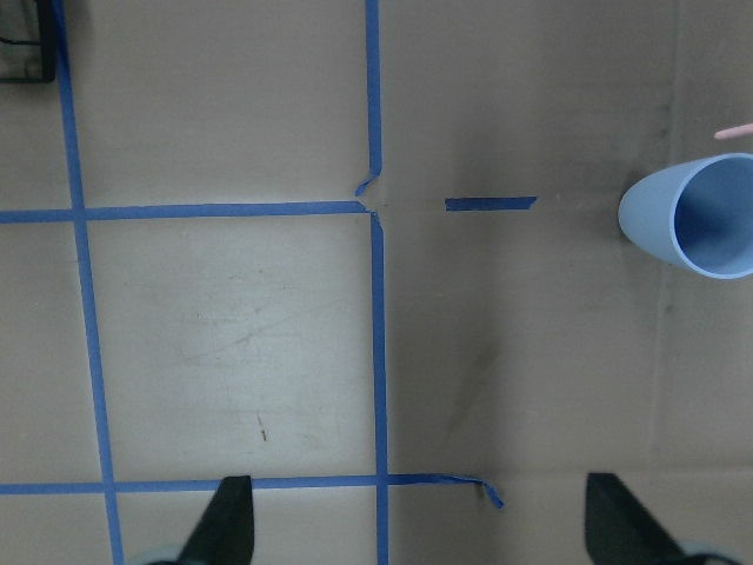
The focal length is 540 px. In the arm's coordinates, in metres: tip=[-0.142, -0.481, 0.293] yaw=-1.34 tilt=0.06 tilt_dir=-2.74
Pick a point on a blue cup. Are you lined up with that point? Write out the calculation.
Blue cup: pixel (686, 214)
Spot straight below the gripper: (390, 294)
Gap right in the image ~ 0.238 m
Gap up in the image ~ 0.064 m
Image right, in the arm's axes = (cos(yaw), sin(yaw)) = (cos(-1.34), sin(-1.34)) = (0.229, -0.973)
Image up, in the arm's axes = (-sin(yaw), cos(yaw)) = (0.973, 0.229)
Move = gap right * image right + gap up * image up = 0.238 * (0.229, -0.973) + 0.064 * (0.973, 0.229) = (0.117, -0.217) m
Goal = tip + move = (-0.142, -0.481) + (0.117, -0.217) = (-0.025, -0.698) m
Length of the move = sqrt(0.117**2 + (-0.217)**2) = 0.247 m
Lined up (within 0.02 m)? 0.247 >= 0.02, so no
